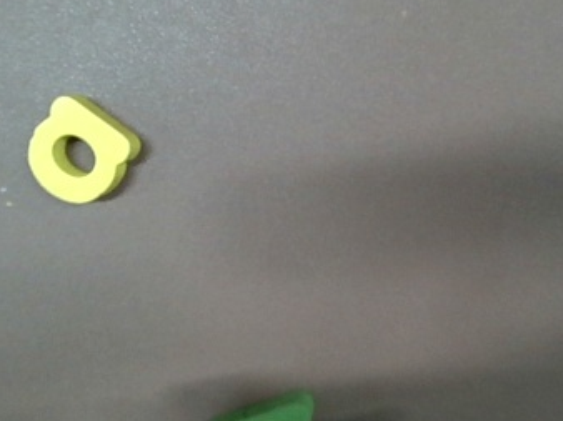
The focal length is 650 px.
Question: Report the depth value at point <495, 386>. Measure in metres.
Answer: 0.178 metres

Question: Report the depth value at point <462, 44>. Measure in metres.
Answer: 0.166 metres

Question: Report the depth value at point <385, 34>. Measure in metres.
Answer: 0.168 metres

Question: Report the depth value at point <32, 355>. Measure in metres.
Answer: 0.196 metres

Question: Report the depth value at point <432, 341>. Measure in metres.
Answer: 0.179 metres

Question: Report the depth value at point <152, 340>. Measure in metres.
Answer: 0.190 metres

